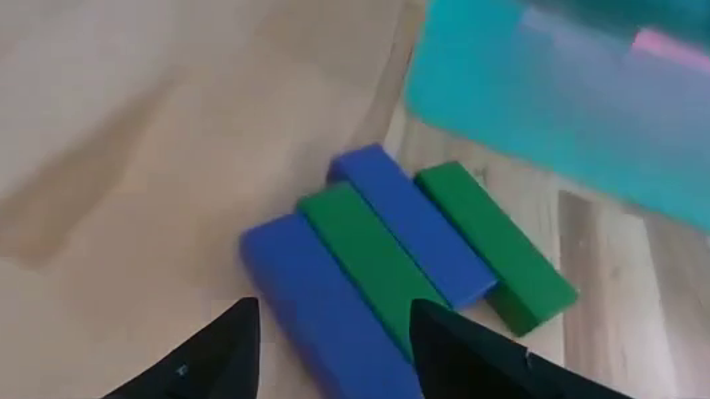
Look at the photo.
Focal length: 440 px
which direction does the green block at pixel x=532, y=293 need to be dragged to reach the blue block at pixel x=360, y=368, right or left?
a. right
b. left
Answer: b
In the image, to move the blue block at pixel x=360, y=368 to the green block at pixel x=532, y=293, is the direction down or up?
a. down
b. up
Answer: b
